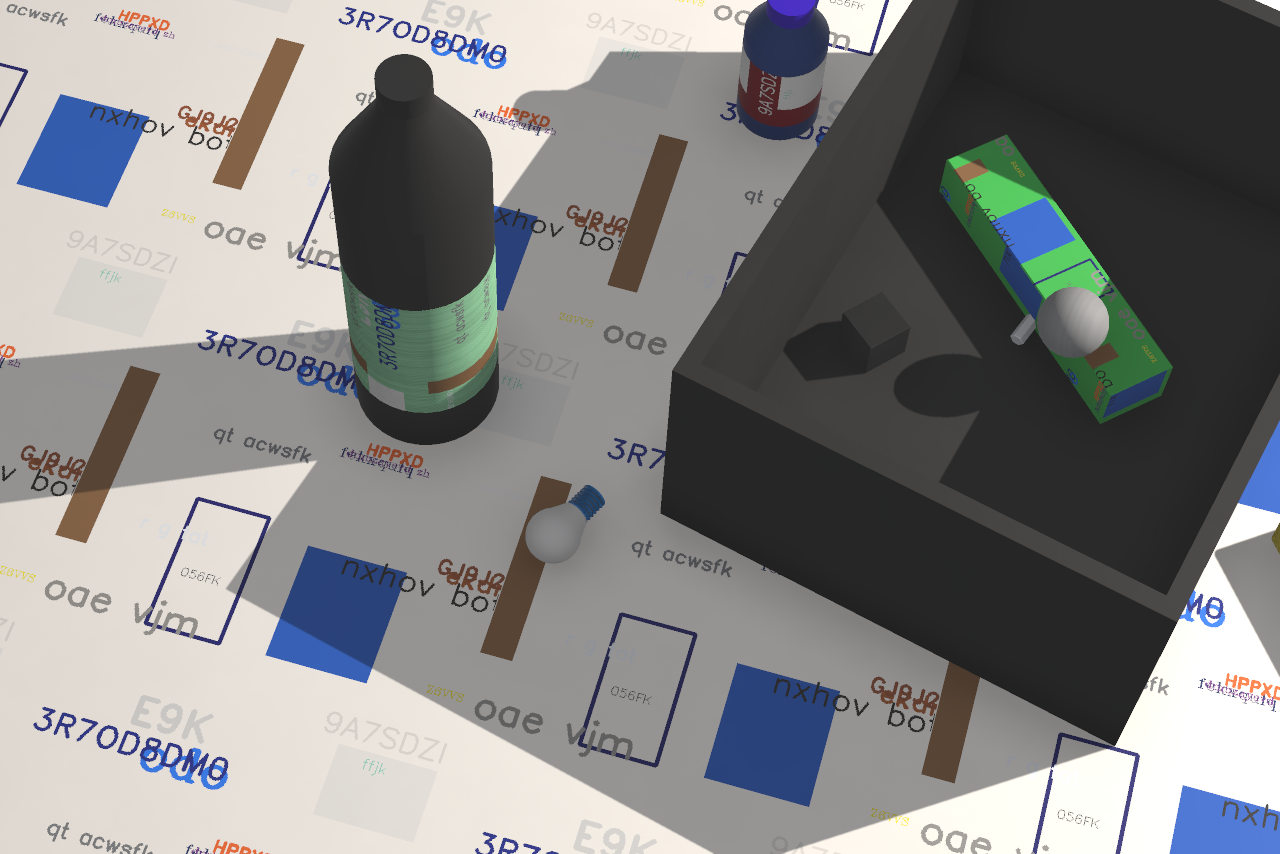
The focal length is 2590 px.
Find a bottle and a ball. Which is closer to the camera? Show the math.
Bottle: at (417, 258), depth ~ 139.5 cm
Ball: at (1073, 322), depth ~ 154.2 cm
Compare the depths: 139.5 < 154.2
Closer to the camera: bottle
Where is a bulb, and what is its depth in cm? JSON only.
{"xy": [562, 526], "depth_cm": 151.7}
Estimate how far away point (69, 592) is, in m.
1.52
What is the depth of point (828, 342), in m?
1.62
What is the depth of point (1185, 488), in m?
1.57
